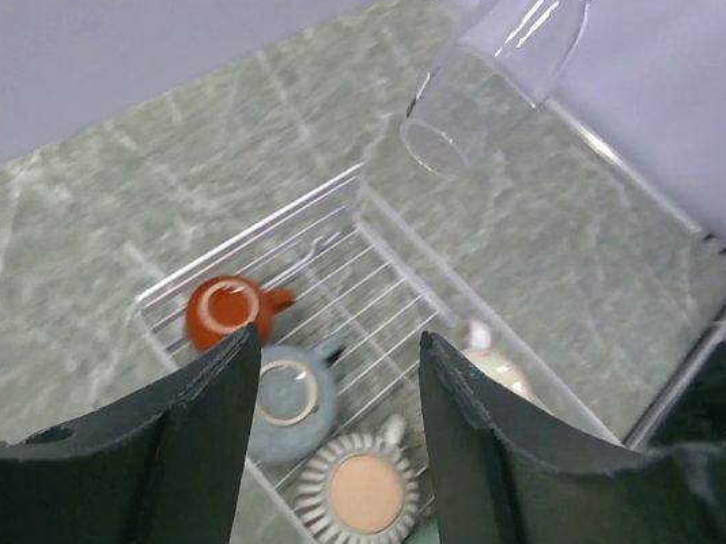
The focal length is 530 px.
Along the viewing direction, how far away is the spot at pixel x=260, y=46?
(a) 169.4 centimeters
(b) 77.3 centimeters
(c) 35.2 centimeters
(b) 77.3 centimeters
Along the viewing direction, how far away is the spot at pixel x=583, y=157?
(a) 171.9 centimeters
(b) 81.0 centimeters
(b) 81.0 centimeters
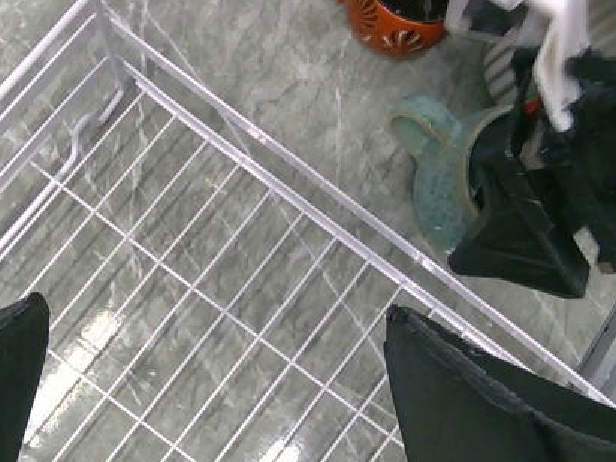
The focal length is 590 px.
Along the viewing direction, how far away is the spot at pixel x=447, y=23?
(a) 42.5 centimeters
(b) 26.4 centimeters
(c) 110.2 centimeters
(d) 68.4 centimeters
(b) 26.4 centimeters
Along the viewing direction, how far away is the spot at pixel x=284, y=201?
(a) 42.7 centimeters
(b) 28.3 centimeters
(c) 64.4 centimeters
(a) 42.7 centimeters
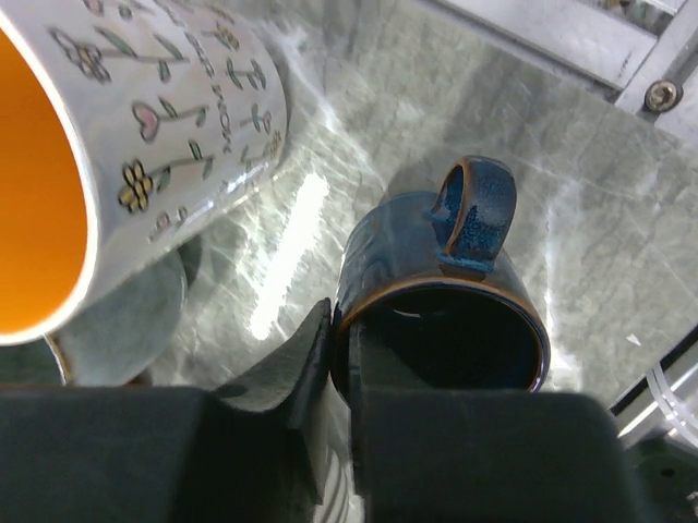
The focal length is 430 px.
Along the viewing direction, how far away is the spot at pixel x=429, y=268?
(a) 11.6 centimeters
(b) 18.6 centimeters
(a) 11.6 centimeters
Along the viewing direction, how far away is the spot at pixel x=235, y=120?
(a) 13.2 centimeters
(b) 21.8 centimeters
(a) 13.2 centimeters
